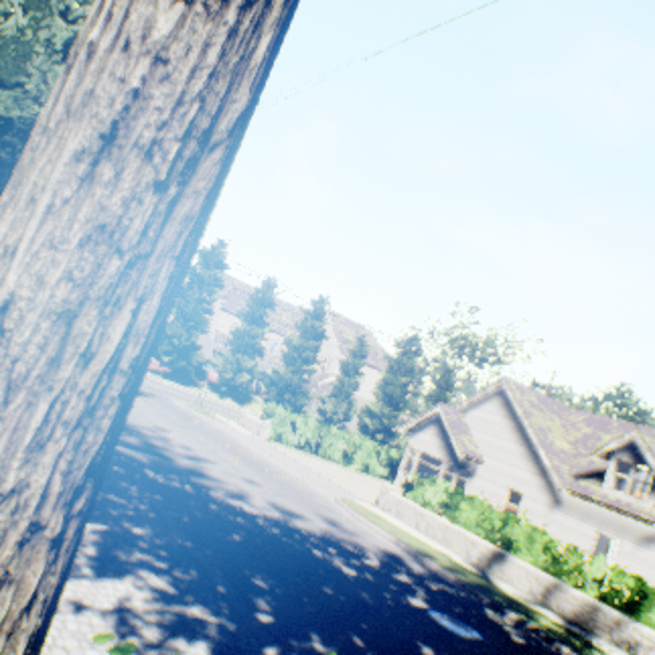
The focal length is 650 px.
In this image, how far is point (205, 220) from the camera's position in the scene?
1747mm

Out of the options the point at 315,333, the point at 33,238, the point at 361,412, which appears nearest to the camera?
the point at 33,238

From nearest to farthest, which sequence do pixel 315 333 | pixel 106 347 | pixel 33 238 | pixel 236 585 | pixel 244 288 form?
1. pixel 33 238
2. pixel 106 347
3. pixel 236 585
4. pixel 315 333
5. pixel 244 288

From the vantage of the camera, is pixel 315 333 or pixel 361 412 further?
pixel 361 412

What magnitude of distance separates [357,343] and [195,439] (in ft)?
125

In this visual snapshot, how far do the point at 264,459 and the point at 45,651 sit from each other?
20.8 meters

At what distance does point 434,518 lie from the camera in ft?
77.7

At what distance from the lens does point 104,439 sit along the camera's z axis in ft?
5.27

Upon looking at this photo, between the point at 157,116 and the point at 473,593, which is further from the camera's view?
the point at 473,593

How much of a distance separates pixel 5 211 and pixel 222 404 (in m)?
49.3

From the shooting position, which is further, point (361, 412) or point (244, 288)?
point (244, 288)

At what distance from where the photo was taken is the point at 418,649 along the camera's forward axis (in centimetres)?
1083

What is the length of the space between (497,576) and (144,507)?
507 inches

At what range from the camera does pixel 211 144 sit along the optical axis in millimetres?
1593

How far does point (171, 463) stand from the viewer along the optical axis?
17567 mm

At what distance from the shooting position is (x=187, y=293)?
5118 centimetres

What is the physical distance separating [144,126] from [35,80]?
19.7m

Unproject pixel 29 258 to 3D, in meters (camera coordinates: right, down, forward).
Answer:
(-0.68, -0.16, 1.40)

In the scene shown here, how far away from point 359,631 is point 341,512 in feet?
36.9

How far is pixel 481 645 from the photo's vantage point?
500 inches

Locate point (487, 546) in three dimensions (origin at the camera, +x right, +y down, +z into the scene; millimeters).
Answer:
(4887, 6760, 21651)

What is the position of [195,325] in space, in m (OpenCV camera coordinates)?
(-10.88, -0.30, 52.00)

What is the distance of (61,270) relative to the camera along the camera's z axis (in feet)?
4.68
